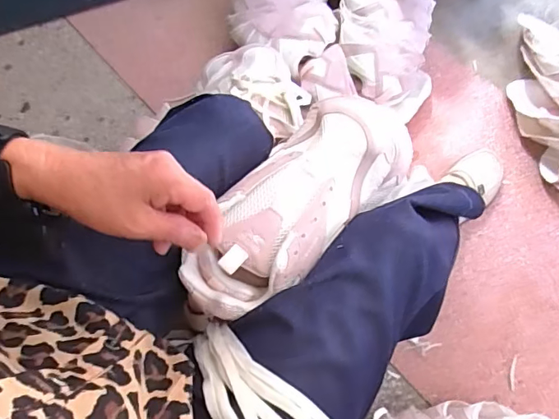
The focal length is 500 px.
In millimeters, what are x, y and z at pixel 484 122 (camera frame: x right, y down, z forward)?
(381, -161, 912)

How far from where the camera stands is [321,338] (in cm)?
39.6

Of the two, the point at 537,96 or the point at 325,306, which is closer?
the point at 325,306

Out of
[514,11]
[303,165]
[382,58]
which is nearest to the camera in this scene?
[303,165]

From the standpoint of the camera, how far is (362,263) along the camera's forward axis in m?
0.417

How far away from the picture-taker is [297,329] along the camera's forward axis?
40.1 cm

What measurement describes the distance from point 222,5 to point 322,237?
0.751 metres

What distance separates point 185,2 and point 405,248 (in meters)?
0.803

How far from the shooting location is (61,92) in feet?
3.319

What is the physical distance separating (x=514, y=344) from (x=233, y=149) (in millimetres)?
612

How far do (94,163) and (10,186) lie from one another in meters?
0.052

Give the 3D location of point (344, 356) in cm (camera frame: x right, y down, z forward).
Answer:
(5.2, 11.7, 39.6)

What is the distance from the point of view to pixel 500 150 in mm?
896

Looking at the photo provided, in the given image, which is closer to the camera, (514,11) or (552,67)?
(552,67)

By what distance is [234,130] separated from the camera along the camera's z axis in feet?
1.545

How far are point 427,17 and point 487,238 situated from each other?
1.340ft

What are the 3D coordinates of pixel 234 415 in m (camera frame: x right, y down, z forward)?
(-0.034, 0.157, 0.380)

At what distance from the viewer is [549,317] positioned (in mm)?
809

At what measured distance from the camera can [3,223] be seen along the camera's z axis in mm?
345

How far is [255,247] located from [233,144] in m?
0.106

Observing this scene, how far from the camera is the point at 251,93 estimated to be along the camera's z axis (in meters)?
0.646

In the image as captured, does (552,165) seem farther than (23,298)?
Yes

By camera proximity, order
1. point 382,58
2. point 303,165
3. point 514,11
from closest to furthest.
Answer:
point 303,165 < point 382,58 < point 514,11
